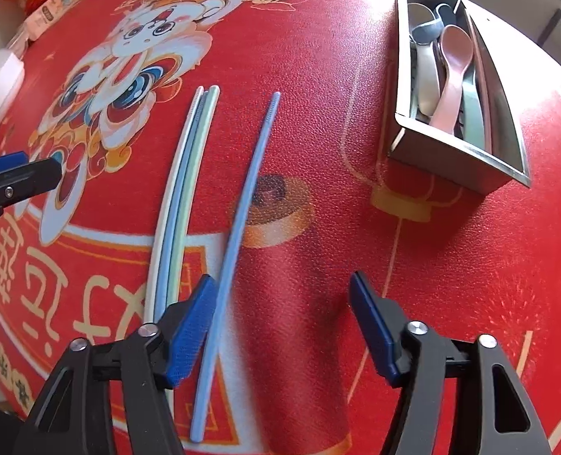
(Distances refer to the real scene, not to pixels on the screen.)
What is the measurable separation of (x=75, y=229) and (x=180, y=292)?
0.101 m

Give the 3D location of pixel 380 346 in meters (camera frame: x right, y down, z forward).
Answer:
(0.034, 0.041, 0.076)

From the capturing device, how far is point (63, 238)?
5.57 inches

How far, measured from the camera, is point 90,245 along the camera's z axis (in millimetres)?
139

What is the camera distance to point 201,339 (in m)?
0.095

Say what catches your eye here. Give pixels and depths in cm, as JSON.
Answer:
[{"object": "red printed worktop", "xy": [451, 274], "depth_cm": 12.3}, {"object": "steel utensil tray", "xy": [451, 158], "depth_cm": 11.5}, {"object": "pink spoon", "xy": [453, 71], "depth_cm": 13.5}]

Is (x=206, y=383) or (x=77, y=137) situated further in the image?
(x=77, y=137)

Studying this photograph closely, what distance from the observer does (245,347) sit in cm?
12.1

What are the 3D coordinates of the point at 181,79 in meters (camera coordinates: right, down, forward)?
(-0.080, -0.118, 0.170)

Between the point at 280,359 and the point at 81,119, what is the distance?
255mm

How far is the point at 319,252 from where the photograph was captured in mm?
131

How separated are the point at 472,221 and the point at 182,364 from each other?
172 mm

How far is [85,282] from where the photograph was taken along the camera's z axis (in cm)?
13.3

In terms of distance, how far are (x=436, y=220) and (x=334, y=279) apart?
0.237 feet

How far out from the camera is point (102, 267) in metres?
0.135

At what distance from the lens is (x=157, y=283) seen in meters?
0.126

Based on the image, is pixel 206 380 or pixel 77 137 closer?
pixel 206 380

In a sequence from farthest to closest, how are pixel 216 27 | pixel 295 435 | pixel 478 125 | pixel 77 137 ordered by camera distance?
pixel 216 27 > pixel 77 137 > pixel 478 125 > pixel 295 435
